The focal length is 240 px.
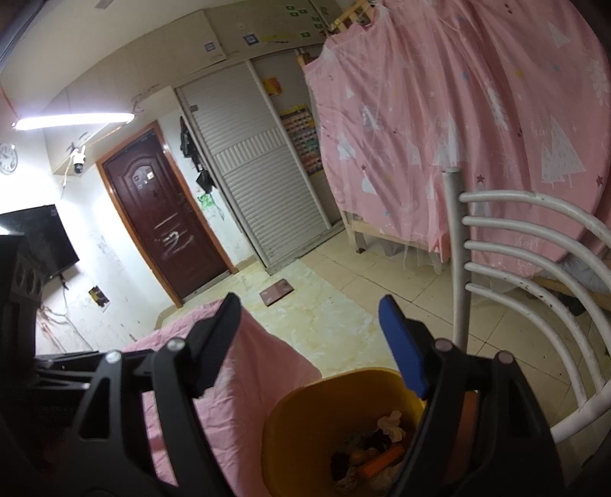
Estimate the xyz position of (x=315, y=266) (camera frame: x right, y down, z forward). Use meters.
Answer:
(0.047, 0.220, 2.032)

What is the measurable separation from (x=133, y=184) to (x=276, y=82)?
196.0 cm

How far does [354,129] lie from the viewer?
1253 mm

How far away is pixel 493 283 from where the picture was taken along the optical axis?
800 millimetres

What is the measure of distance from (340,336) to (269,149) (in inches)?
65.39

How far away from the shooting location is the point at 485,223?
0.234m

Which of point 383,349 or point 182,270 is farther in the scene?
point 182,270

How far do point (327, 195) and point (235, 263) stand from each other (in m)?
1.337

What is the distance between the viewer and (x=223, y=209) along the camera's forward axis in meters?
2.505

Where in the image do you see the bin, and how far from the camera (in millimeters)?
(306, 413), 308 millimeters

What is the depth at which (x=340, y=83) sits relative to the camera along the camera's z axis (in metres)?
1.194

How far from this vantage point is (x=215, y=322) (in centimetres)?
8.4

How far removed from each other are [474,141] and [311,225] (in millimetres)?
1777

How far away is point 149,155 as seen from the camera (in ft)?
7.037

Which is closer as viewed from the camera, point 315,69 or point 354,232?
point 315,69

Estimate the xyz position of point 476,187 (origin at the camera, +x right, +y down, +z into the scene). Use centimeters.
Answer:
(65.9, -21.4, 74.6)

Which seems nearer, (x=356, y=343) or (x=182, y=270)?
(x=356, y=343)

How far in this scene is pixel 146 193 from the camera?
7.277 feet
